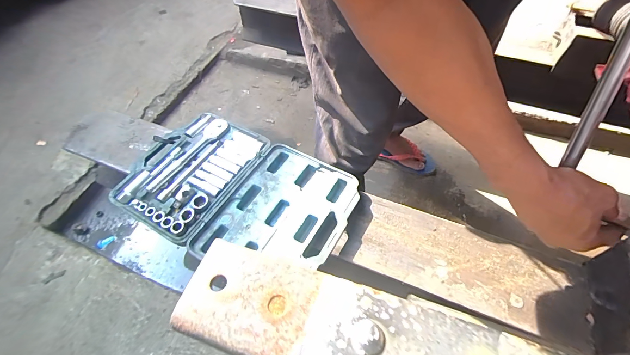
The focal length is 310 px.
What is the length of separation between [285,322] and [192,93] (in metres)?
1.246

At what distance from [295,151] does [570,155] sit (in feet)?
1.286

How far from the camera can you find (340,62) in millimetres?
441

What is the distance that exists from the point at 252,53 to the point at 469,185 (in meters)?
0.998

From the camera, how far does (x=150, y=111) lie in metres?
1.136

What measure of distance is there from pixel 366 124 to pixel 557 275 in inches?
13.97

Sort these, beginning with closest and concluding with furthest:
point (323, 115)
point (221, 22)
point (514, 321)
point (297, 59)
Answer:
point (514, 321) → point (323, 115) → point (297, 59) → point (221, 22)

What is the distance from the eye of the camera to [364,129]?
504mm

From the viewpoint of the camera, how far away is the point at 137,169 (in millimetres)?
540

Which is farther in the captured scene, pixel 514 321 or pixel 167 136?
pixel 167 136

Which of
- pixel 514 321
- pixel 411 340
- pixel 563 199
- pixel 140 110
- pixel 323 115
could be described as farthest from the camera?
pixel 140 110

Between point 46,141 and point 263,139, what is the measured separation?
36.68 inches

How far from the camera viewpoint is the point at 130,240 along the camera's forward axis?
0.912 metres

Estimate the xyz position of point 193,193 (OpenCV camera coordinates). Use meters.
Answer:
(-0.201, 0.027, 0.505)

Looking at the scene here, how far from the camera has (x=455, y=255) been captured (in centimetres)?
46.7

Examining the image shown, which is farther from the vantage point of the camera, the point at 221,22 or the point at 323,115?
the point at 221,22

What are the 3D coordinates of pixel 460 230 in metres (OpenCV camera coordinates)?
(0.233, 0.085, 0.490)

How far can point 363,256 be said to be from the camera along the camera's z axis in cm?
46.9

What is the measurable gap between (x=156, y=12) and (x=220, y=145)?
4.567 ft

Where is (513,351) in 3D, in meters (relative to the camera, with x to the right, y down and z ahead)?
(0.091, 0.079, 0.140)

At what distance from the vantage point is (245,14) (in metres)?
1.027

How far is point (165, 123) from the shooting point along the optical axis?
1128 millimetres

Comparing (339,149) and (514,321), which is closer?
(514,321)
